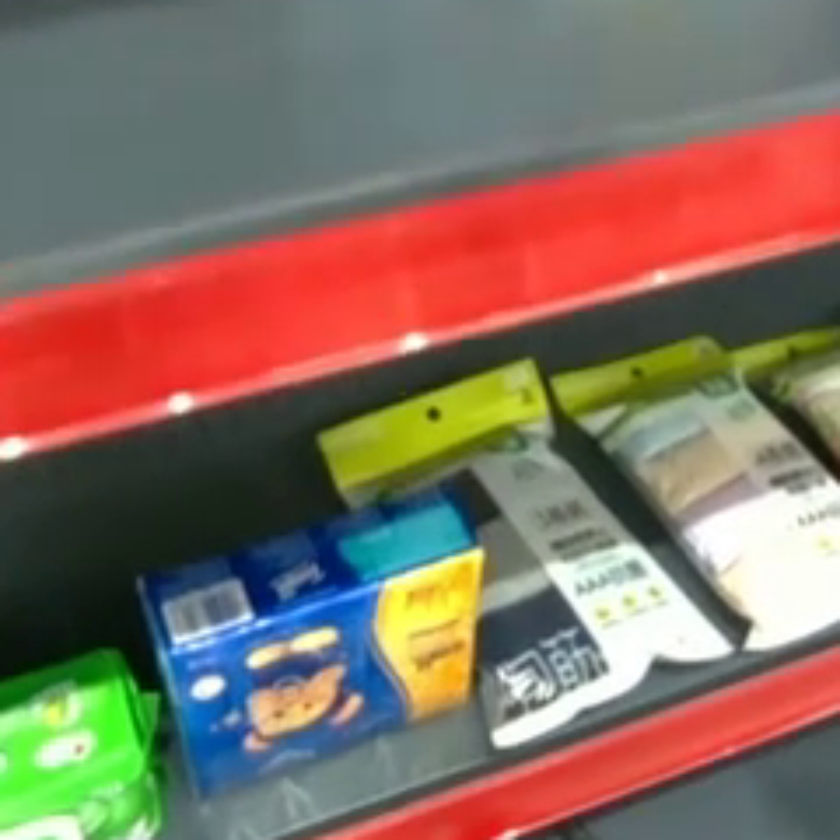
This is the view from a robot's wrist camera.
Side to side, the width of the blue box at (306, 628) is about 16 centimeters.
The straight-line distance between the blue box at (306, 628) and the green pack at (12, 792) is 15 centimeters.
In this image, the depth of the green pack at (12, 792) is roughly 52 centimeters.
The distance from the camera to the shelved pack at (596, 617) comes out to 65 centimeters.
